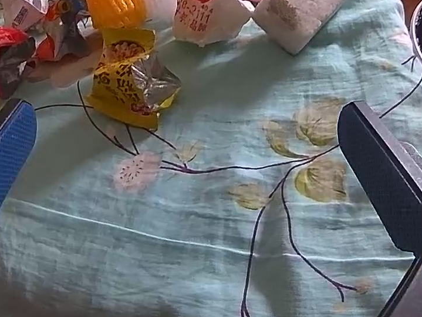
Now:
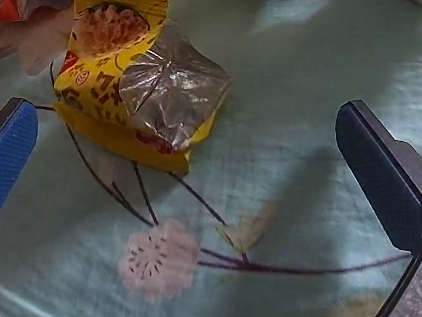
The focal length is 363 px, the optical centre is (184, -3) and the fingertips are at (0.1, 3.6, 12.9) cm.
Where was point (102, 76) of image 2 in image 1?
[120, 72]
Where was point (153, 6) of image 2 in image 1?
[147, 42]
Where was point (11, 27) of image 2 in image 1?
[45, 64]
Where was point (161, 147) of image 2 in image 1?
[144, 112]
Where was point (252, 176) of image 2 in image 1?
[191, 128]
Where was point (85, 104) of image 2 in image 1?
[110, 82]
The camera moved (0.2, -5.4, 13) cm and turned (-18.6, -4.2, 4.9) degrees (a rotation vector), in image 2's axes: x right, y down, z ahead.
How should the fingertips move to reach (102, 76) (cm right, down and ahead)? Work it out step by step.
In image 1: (120, 72)
Lens distortion: small
Without the rotation = (120, 72) rotated by (18.6, 4.2, -4.9) degrees = (150, -43)
Shift in y = -43 - 76 = -119 px
Pixels from centre = -43 - (-3) = -40 px
Depth = (focal length * move down - pixels from centre * move ahead) / shift = (363 * (-5.4) - (-40) * 13) / (-119) = (-1960.2 - (-520)) / (-119) = -1440.2 / (-119) = 12.1 cm
Right of the camera = (x - centre x) * depth / focal length = (102 - 184) * 12.1 / 363 = -2.7 cm
Down from the camera = (y - centre y) * depth / focal length = (76 - (-3)) * 12.1 / 363 = 2.6 cm
From the fingertips = (right, down, depth) - fingertips = (-2.7, 2.6, 12.1) - (0.1, 3.6, 12.9) = (-2.8, -1.0, -0.8) cm
Between the fingers? maybe
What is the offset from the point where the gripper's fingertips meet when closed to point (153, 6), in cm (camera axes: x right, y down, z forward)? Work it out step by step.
In image 1: (147, 42)
Lens distortion: small
Without the rotation = (147, 42) rotated by (18.6, 4.2, -4.9) degrees = (173, -75)
Shift in y = -75 - 6 = -81 px
Pixels from centre = -75 - (-3) = -72 px
Depth = (focal length * move down - pixels from centre * move ahead) / shift = (363 * (-5.4) - (-72) * 13) / (-81) = (-1960.2 - (-936)) / (-81) = -1024.2 / (-81) = 12.6 cm
Right of the camera = (x - centre x) * depth / focal length = (153 - 184) * 12.6 / 363 = -1.1 cm
Down from the camera = (y - centre y) * depth / focal length = (6 - (-3)) * 12.6 / 363 = 0.3 cm
From the fingertips = (right, down, depth) - fingertips = (-1.1, 0.3, 12.6) - (0.1, 3.6, 12.9) = (-1.2, -3.3, -0.3) cm
Between the fingers? no
